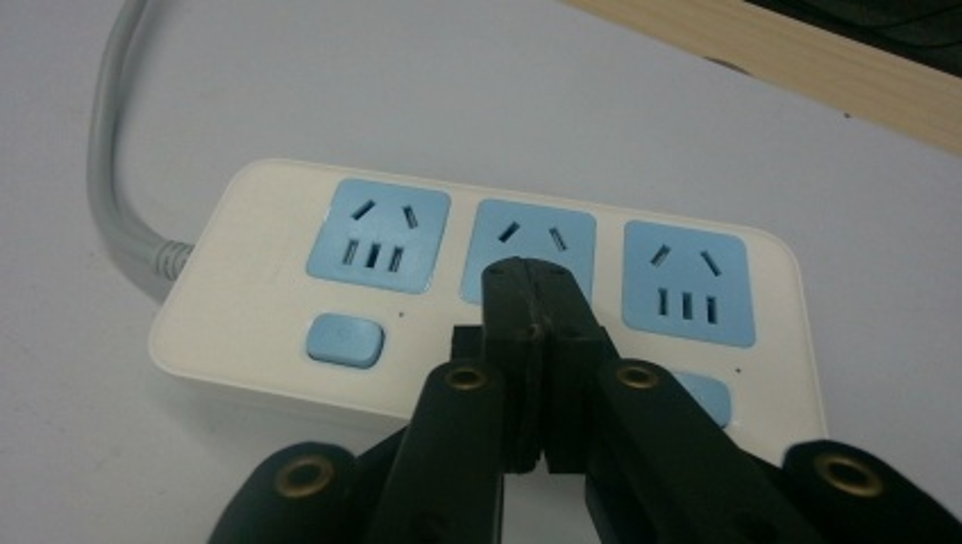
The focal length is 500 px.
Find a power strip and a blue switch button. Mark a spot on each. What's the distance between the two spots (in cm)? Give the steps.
Power strip: pixel (325, 291), depth ≈ 12.8 cm
Blue switch button: pixel (346, 336), depth ≈ 12.1 cm
Difference in the image plane ≈ 1.3 cm
Depth difference = 12.8 - 12.1 = 0.7 cm
Distance = sqrt(difference in the image plane^2 + depth difference^2) = sqrt(1.3^2 + 0.7^2) = 1.5 cm
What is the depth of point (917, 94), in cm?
22.5
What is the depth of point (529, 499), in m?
0.13
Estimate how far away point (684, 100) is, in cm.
21.1
